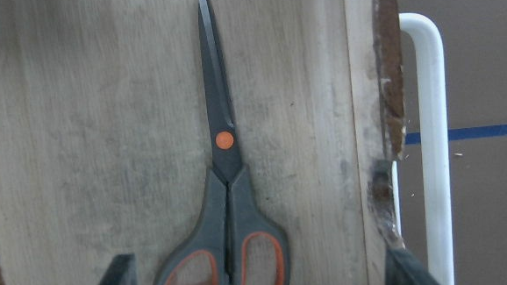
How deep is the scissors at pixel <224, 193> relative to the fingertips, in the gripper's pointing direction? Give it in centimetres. 6.8cm
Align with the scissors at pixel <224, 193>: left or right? Left
